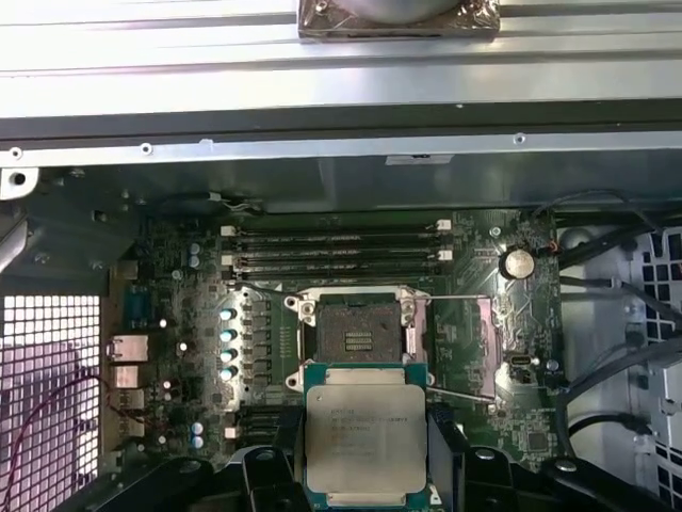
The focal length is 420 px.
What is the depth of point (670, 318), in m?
0.27
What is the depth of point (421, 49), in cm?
16.0
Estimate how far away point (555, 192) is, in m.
0.27
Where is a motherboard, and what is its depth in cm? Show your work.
Location: (242, 299)
Opposite edges: (145, 337), (561, 339)
Size in pixels = √((561 − 145)² + (339 − 337)²) = 416 px
Actual size ≈ 28.1 cm
Depth = focal length × actual size / size in pixels = 420 × 28.1 / 416 = 28.4 cm
